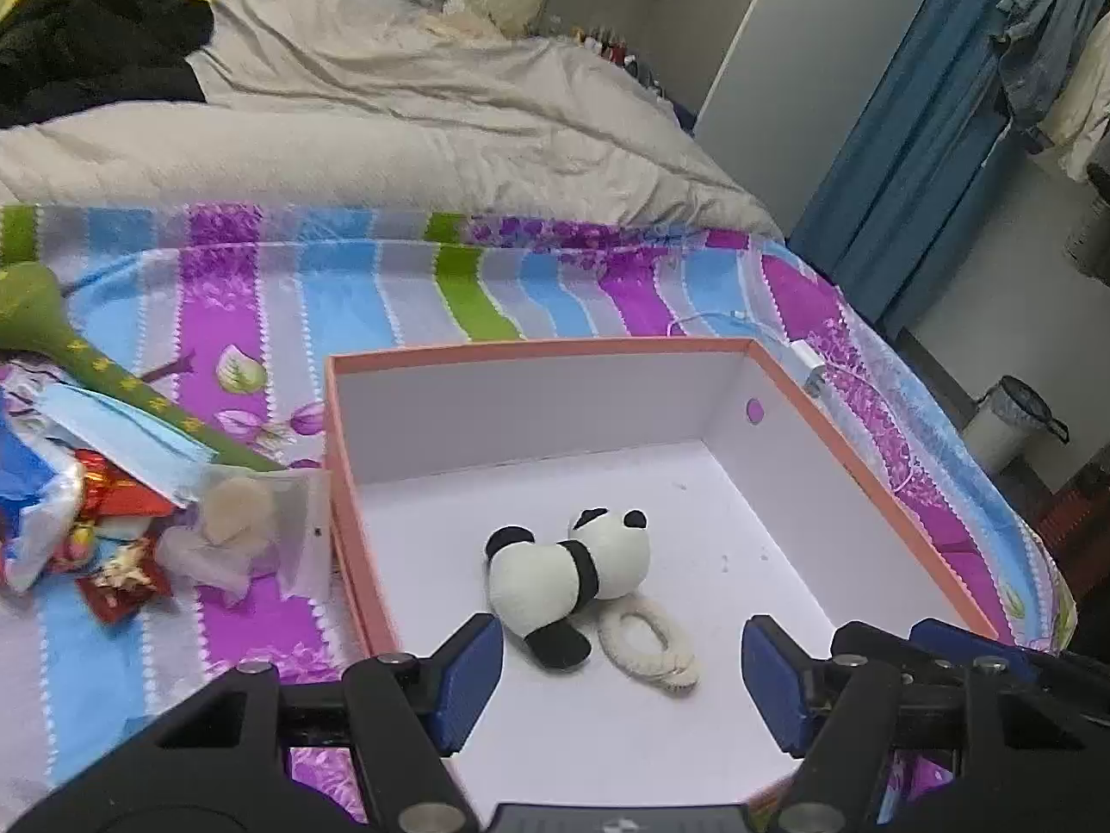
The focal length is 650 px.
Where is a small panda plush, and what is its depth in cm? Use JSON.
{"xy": [536, 585], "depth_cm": 37.4}
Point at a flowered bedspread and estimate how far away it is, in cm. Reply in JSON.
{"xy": [226, 305], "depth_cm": 47.6}
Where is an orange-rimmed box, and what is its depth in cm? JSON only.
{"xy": [450, 445], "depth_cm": 44.7}
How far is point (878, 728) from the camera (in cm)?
7.9
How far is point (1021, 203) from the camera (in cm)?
177.6
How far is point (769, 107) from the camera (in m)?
1.811
